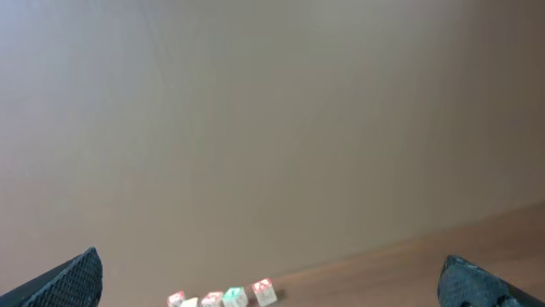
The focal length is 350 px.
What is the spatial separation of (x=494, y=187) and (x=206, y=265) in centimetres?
53.8

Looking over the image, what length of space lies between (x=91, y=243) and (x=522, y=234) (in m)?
0.76

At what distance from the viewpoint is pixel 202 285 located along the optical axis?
0.69 metres

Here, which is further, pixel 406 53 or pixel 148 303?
pixel 148 303

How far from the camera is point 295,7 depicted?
1.877 ft

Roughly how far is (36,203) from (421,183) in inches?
29.02

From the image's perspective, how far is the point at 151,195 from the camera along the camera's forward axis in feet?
2.18

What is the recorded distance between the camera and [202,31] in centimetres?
59.6

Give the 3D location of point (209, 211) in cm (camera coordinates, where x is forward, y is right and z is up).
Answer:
(65.9, -11.7, -10.8)

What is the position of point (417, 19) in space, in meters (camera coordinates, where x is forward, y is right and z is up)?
(0.557, 0.233, 0.215)

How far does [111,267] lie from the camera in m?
0.70

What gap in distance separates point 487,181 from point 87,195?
73.1cm

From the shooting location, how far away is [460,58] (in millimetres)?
562

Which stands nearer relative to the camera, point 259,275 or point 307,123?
point 307,123

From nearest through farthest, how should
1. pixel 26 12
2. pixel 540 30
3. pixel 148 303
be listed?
pixel 540 30 < pixel 26 12 < pixel 148 303

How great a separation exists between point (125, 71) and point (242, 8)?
0.24 metres

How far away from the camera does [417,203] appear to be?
616 mm

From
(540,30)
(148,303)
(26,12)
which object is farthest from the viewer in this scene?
(148,303)

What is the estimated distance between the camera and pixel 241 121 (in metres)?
0.62

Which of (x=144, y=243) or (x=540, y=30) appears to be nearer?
(x=540, y=30)

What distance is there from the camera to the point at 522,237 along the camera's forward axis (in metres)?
0.52

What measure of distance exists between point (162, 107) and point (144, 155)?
97 mm

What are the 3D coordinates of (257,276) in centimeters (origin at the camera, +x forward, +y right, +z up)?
(67.5, -2.9, -23.4)
